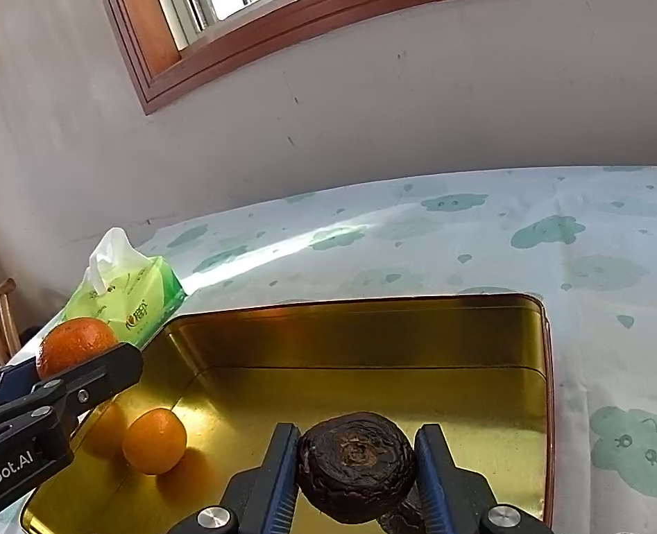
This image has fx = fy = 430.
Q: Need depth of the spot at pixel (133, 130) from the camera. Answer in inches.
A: 34.9 inches
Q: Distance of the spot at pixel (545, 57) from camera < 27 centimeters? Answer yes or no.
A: no
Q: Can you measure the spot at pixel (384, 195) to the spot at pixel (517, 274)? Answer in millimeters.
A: 237 millimeters
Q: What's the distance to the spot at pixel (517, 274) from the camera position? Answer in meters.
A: 0.277 meters
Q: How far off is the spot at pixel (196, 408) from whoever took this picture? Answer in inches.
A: 10.4 inches
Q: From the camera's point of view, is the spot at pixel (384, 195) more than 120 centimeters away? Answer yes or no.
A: no
